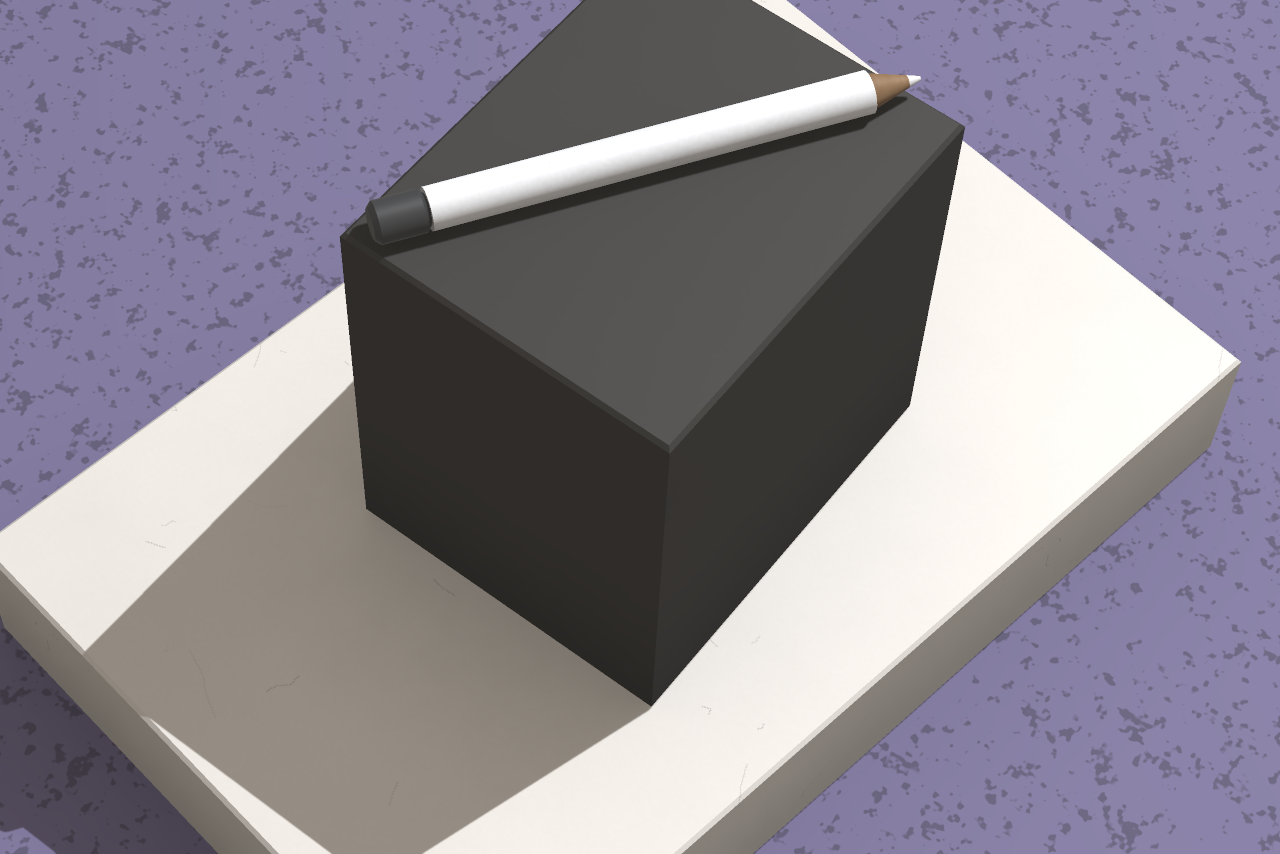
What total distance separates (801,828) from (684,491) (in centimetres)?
11.0

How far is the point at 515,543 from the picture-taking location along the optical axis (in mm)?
530

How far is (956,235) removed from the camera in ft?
1.985

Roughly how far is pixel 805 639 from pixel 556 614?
4.9 cm

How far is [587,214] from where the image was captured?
492 millimetres

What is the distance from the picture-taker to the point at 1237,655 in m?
0.592

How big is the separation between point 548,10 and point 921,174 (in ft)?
0.657

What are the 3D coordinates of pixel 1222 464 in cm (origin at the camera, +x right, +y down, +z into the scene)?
(12.4, 0.8, 61.7)

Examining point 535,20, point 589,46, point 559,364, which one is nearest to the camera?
point 559,364

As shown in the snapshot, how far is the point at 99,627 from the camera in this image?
21.62 inches

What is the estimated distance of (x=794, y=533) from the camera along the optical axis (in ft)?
1.839

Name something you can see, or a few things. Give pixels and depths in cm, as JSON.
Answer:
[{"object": "pen", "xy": [630, 155], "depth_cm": 49.0}]

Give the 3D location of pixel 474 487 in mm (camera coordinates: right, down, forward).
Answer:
(-30, 11, 525)

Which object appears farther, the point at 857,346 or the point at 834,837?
the point at 834,837

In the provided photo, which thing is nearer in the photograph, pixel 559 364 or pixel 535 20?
pixel 559 364

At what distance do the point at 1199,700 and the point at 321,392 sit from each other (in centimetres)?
18.8

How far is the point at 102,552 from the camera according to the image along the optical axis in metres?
0.558

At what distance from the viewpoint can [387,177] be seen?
651 mm
